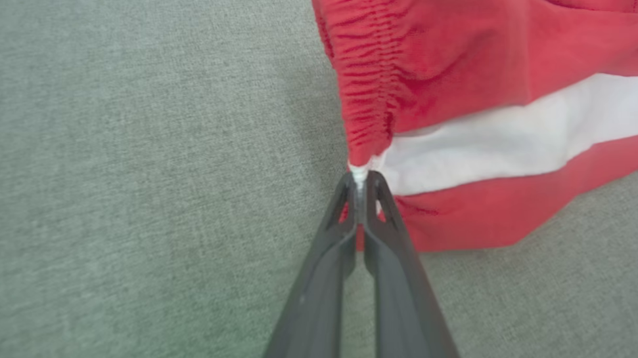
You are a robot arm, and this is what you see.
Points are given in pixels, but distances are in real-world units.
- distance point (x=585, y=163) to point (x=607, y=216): 3 centimetres
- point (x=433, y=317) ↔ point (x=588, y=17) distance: 20 centimetres
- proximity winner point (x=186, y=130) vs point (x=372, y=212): point (x=372, y=212)
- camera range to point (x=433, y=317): 6 centimetres
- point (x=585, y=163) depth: 15 centimetres
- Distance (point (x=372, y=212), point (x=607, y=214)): 15 centimetres
